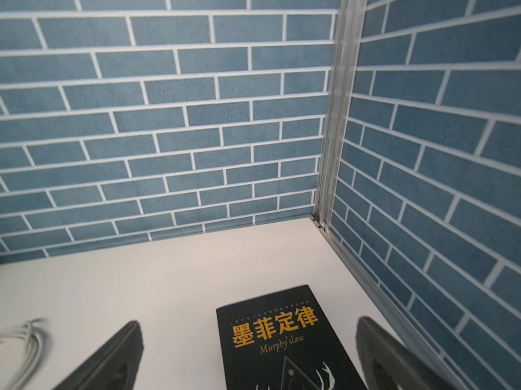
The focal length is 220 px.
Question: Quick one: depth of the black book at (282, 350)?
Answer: 27.6 centimetres

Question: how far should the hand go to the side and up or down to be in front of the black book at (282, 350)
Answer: Right: 5.0 centimetres, down: 19.3 centimetres

